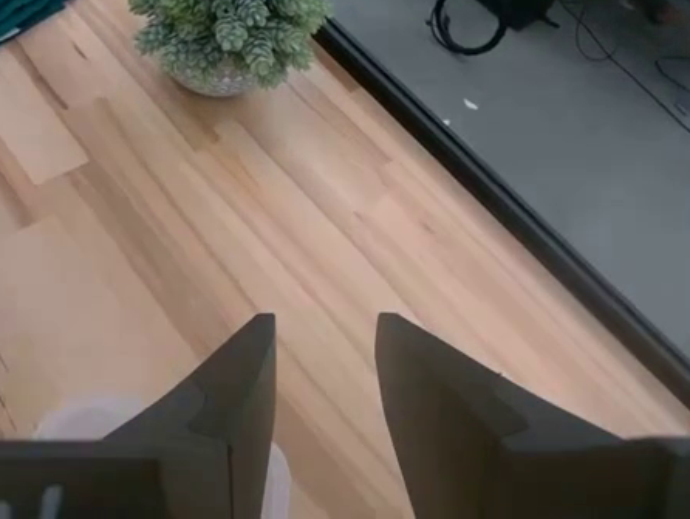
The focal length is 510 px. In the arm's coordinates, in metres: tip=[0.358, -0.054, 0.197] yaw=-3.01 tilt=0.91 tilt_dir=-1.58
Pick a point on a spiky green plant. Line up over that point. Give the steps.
Spiky green plant: at (235, 13)
Going straight down, the gripper lands at: (235, 462)
Error right in the image ≈ -0.025 m
Error up in the image ≈ 0.251 m
Image right, in the arm's axes = (cos(yaw), sin(yaw)) = (cos(-3.01), sin(-3.01)) = (-0.991, -0.131)
Image up, in the arm's axes = (-sin(yaw), cos(yaw)) = (0.131, -0.991)
Move = error right × image right + error up × image up = -0.025 × (-0.991, -0.131) + 0.251 × (0.131, -0.991) = (0.058, -0.245) m
Target = tip + move = (0.358, -0.054) + (0.058, -0.245) = (0.416, -0.299) m
Distance to move = √(0.058² + (-0.245)²) = 0.252 m
Lined up to begin with (within 0.02 m)? 0.252 ≥ 0.02, so no
